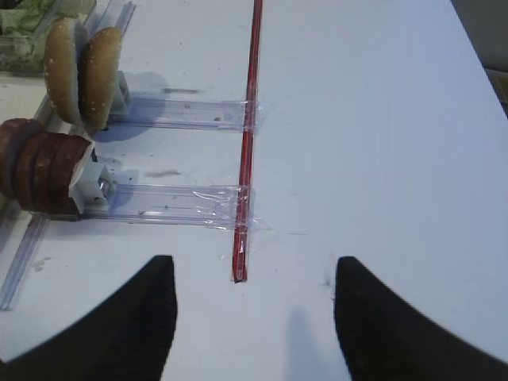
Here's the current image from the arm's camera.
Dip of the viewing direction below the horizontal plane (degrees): 56°
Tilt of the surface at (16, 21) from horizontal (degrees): 10°
